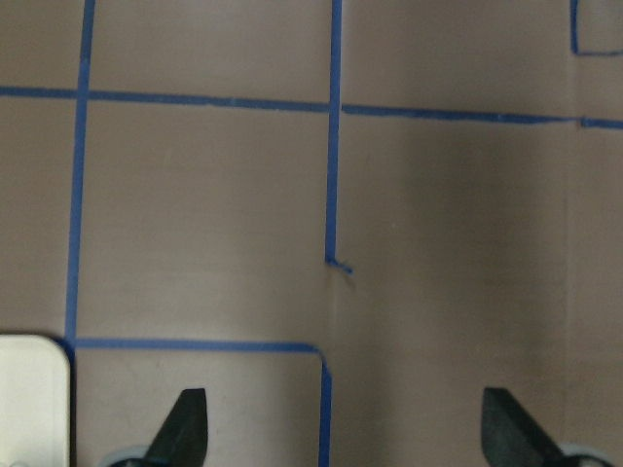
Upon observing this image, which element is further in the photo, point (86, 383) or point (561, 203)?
point (561, 203)

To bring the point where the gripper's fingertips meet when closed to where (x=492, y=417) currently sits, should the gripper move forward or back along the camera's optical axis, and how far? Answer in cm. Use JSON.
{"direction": "back", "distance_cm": 2.2}

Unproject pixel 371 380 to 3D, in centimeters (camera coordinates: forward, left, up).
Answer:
(43.3, -5.5, -13.9)

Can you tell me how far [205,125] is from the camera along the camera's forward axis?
17.08 inches

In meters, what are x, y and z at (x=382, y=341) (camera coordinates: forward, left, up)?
(0.434, -0.066, -0.103)

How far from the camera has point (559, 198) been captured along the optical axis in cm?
45.2

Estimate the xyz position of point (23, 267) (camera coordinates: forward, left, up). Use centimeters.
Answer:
(41.7, 26.9, -2.9)

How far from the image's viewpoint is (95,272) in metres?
0.421

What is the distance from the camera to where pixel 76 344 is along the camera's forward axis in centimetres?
41.8

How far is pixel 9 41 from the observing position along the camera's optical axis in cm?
42.6

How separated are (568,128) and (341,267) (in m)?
0.271

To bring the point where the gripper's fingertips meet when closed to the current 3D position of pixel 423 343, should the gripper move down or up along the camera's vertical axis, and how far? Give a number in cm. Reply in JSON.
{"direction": "down", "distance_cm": 4.8}

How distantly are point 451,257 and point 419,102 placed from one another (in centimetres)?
15.6

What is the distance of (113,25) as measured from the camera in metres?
0.434

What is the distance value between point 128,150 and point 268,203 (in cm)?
14.1

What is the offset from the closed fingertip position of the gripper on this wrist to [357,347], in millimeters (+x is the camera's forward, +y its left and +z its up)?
(273, -30, -50)

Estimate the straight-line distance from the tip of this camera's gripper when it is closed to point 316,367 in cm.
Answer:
27.8

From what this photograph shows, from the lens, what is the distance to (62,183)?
16.65 inches

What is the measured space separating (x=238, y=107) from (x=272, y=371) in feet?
0.836

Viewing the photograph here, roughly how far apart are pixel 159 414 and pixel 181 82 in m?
0.316

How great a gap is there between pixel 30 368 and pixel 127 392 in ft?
0.294

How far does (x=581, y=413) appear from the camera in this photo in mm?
444

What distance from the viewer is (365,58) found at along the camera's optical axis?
447 mm

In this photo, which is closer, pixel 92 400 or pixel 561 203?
pixel 92 400
